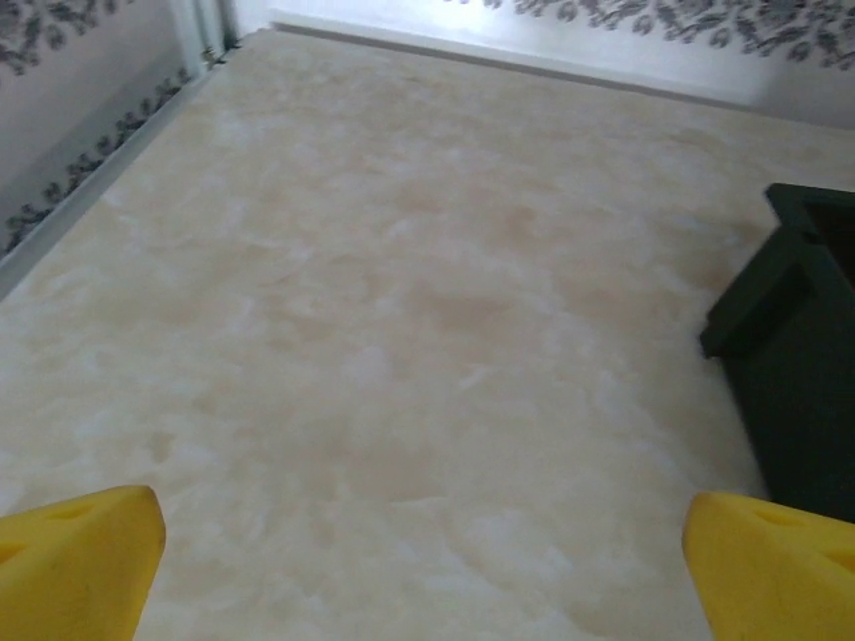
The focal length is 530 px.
Along the viewing direction, how far away is the black bin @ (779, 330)?
21.8 centimetres
Which direction, left or right, aligns the end effector with the black bin?
right
